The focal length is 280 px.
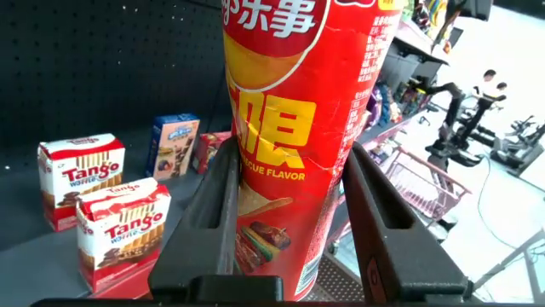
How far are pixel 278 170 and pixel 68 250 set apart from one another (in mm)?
442

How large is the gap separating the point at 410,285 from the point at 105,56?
563mm

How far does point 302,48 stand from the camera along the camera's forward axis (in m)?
0.074

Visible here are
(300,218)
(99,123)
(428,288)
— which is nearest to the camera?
(428,288)

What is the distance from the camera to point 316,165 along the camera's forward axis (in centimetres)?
9.7

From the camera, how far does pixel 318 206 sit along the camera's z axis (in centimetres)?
11.0

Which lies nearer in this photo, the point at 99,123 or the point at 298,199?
the point at 298,199

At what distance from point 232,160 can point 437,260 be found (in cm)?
7.1

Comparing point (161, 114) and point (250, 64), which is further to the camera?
point (161, 114)

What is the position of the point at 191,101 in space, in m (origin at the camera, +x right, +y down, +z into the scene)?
(-0.197, -0.133, 0.695)

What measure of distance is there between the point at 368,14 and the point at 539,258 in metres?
2.103

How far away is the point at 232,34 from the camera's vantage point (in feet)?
0.270

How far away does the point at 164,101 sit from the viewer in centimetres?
63.5

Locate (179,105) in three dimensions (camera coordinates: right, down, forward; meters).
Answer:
(-0.220, -0.119, 0.675)

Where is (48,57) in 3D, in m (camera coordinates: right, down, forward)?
(-0.337, -0.148, 0.421)

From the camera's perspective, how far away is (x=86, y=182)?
405 mm

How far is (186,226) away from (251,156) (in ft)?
0.107

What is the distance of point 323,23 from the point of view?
0.071 m

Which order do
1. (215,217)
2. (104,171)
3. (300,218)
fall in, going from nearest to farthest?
(215,217) → (300,218) → (104,171)

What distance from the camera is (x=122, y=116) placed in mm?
573

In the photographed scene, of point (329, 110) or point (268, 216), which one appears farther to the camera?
point (268, 216)

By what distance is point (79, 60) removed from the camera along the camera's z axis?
0.456 metres
